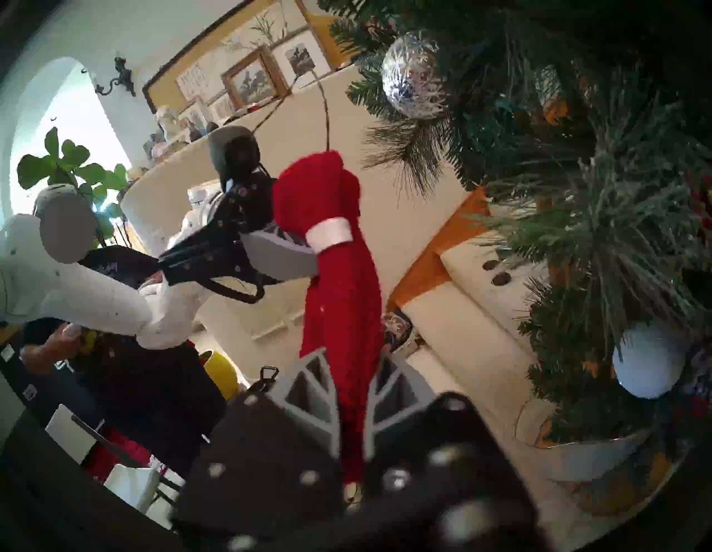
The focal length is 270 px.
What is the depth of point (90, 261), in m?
0.846
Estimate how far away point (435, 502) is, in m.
0.044
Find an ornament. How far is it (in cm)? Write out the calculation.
Location: (413, 91)
Edges: (405, 34), (418, 118)
Span in the image = sqrt((418 - 405)^2 + (118 - 34)^2) = 85 px
True span: about 7.1 cm
Distance from the camera = focal length * true span / span in the image = 270 * 7.1 / 85 = 22.6 cm
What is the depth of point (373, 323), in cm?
9.6
